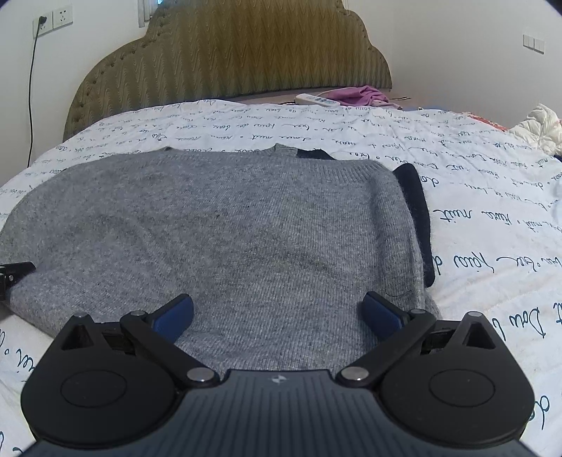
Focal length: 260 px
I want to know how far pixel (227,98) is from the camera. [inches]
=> Maybe 41.9 in.
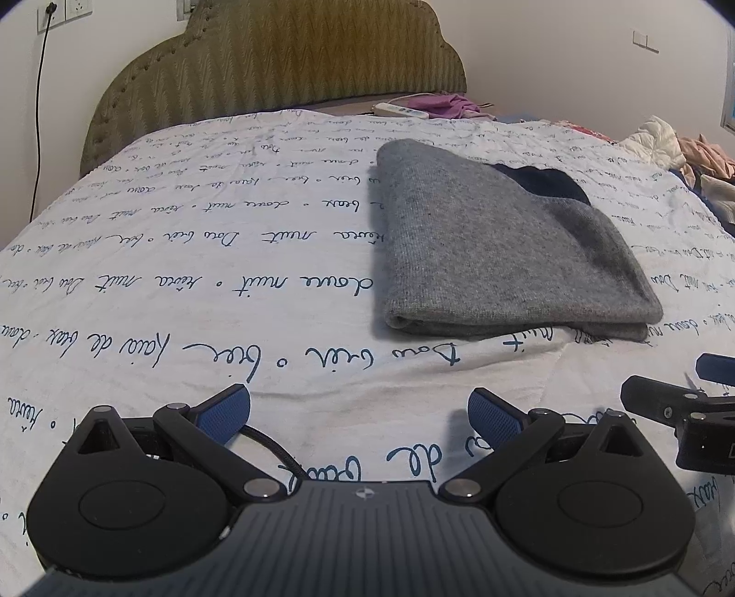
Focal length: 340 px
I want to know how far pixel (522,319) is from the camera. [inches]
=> Maybe 7.3 in.
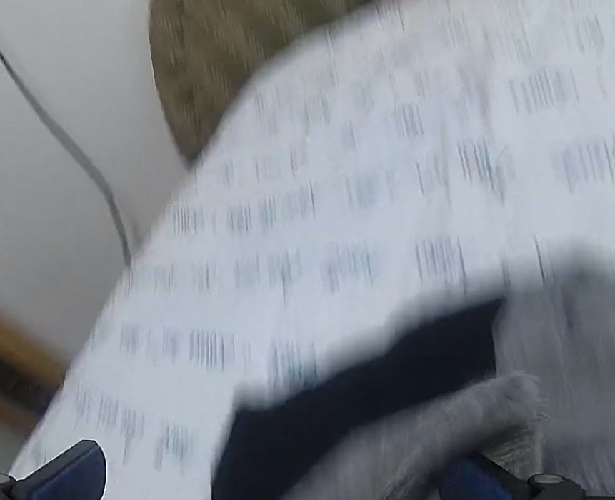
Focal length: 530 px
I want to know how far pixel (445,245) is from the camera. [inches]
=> Maybe 11.1 in.
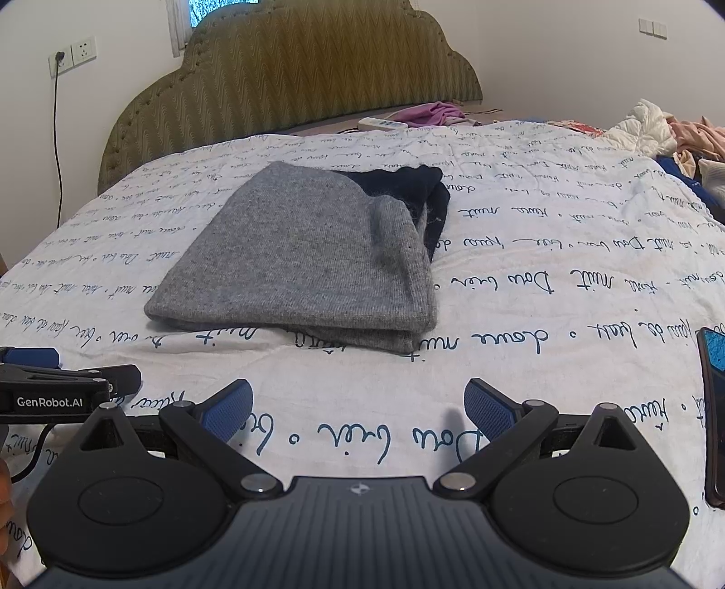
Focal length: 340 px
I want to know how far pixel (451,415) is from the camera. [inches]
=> Maybe 6.4 in.
